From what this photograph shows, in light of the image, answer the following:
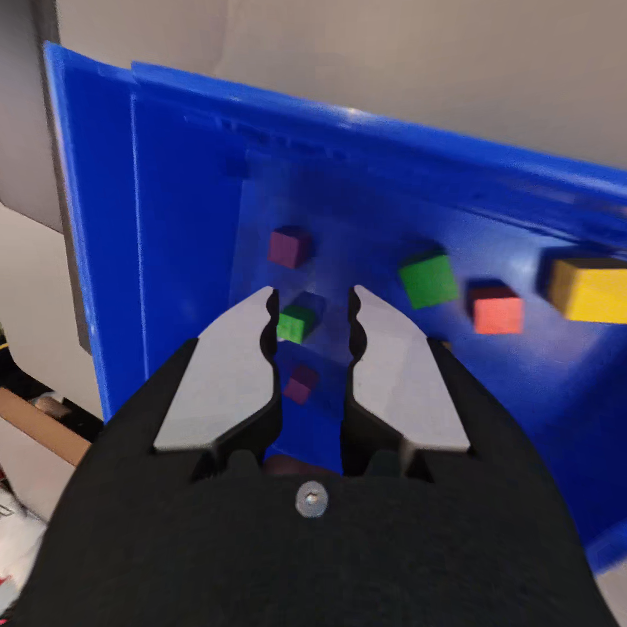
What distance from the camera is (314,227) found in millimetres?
183

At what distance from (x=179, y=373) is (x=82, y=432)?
1.749ft

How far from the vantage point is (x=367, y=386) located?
0.248 ft

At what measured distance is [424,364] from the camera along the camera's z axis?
0.270 feet

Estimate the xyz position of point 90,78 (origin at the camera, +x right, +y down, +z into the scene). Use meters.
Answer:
(-0.078, -0.083, 0.096)

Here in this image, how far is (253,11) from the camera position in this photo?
0.493 ft

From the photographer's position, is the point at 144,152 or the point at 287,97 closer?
the point at 287,97

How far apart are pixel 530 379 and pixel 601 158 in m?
0.123

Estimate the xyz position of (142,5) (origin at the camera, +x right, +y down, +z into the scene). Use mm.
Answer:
(-107, -192, 169)

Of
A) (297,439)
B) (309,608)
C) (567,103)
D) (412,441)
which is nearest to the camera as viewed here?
(309,608)

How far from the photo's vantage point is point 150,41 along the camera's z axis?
0.576 ft

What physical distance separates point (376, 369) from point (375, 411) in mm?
14

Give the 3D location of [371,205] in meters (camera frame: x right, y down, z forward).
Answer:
(0.036, -0.066, 0.165)

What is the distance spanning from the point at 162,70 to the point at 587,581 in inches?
5.80

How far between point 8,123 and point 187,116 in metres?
0.258

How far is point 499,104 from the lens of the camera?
5.11 inches

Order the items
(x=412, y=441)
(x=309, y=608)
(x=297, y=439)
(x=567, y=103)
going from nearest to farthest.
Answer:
1. (x=309, y=608)
2. (x=412, y=441)
3. (x=567, y=103)
4. (x=297, y=439)

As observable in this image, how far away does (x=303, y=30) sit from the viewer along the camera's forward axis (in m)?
0.146

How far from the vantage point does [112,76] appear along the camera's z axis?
0.313 feet

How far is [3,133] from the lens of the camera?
252mm

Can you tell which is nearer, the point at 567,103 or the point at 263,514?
the point at 263,514

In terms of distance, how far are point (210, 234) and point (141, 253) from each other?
49mm

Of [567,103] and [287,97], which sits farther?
[567,103]
